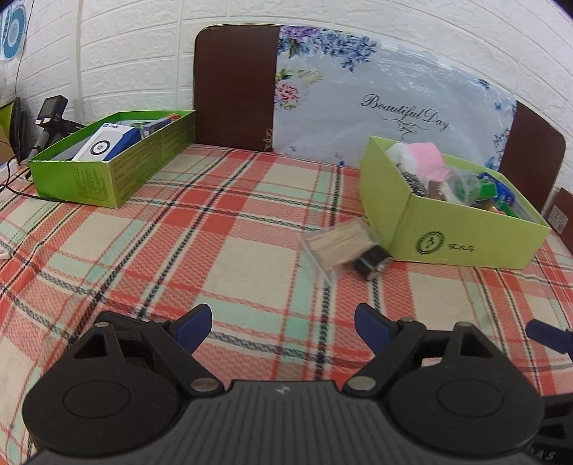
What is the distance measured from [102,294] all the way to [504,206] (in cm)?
50.6

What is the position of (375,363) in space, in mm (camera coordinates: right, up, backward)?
(26, -35, -68)

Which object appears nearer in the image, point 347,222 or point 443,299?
point 443,299

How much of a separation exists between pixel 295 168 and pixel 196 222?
0.690 feet

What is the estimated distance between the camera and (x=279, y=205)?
34.1cm

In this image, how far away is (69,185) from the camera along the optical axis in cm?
28.7

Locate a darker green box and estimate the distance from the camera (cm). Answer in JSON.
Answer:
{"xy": [107, 168], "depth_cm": 26.6}

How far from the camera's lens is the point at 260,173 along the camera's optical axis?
1.339ft

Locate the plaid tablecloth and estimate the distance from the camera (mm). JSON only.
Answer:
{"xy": [215, 229], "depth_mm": 292}

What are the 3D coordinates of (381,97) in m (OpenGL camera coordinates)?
(0.173, 0.253, -0.391)

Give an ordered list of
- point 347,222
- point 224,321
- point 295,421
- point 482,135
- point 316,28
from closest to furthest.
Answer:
point 295,421 → point 224,321 → point 347,222 → point 316,28 → point 482,135

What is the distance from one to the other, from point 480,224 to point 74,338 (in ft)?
1.36

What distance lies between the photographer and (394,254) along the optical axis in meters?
0.27

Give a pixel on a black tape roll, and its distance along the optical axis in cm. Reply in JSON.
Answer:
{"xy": [372, 265], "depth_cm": 24.2}

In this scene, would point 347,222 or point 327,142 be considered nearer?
point 347,222

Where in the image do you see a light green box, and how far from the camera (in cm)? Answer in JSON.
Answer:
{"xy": [462, 236], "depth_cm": 25.0}

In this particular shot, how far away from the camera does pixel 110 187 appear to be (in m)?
0.28

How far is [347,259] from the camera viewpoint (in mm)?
261

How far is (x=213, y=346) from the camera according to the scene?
0.615 feet

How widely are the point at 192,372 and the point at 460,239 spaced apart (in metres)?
0.30

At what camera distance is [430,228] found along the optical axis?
245 mm

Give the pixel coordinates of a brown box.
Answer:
(564,222)
